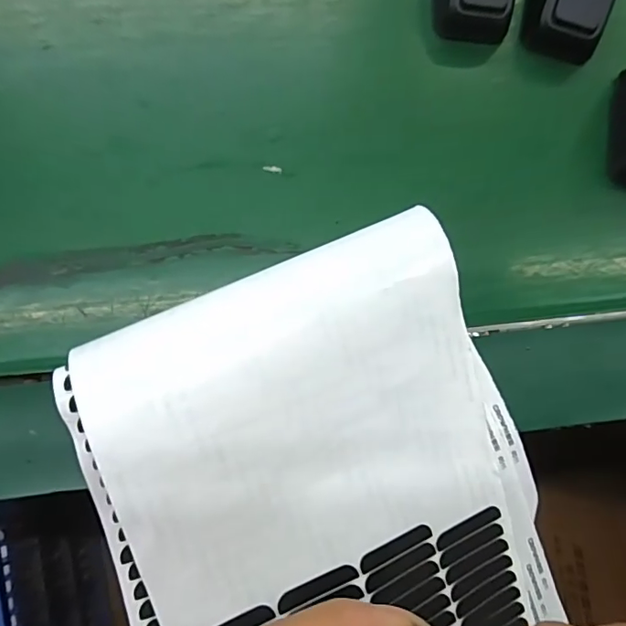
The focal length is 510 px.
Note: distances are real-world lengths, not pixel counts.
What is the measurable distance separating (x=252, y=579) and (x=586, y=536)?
26.97 inches

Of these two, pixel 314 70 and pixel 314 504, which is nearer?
pixel 314 504

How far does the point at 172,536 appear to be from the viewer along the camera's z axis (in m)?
0.187

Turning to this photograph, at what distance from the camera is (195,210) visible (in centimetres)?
26.4

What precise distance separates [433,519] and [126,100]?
26.0cm

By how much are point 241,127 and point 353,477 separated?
0.187 metres

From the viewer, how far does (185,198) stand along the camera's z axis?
266 millimetres

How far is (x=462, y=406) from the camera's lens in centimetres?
23.6

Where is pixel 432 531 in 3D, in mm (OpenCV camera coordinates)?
(55, 102, 227)

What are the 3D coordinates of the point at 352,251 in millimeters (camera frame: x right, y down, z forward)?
(17, -26, 227)

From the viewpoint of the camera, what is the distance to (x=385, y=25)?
11.73 inches

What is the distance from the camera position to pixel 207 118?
10.88 inches

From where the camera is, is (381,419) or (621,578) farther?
(621,578)

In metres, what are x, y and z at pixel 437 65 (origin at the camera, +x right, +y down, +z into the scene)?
(0.069, -0.136, 0.298)

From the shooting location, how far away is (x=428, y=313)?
225 mm

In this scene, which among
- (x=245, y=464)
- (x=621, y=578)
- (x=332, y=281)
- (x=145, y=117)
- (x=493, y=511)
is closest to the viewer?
(x=245, y=464)

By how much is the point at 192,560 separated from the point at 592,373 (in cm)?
21.6

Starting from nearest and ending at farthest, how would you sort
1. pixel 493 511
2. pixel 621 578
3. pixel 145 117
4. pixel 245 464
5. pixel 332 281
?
pixel 245 464 → pixel 332 281 → pixel 493 511 → pixel 145 117 → pixel 621 578

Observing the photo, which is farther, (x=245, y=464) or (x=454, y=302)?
(x=454, y=302)

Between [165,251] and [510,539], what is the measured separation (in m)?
0.225

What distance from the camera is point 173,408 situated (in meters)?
0.187

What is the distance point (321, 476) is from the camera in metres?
0.212

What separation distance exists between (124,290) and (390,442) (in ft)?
0.486
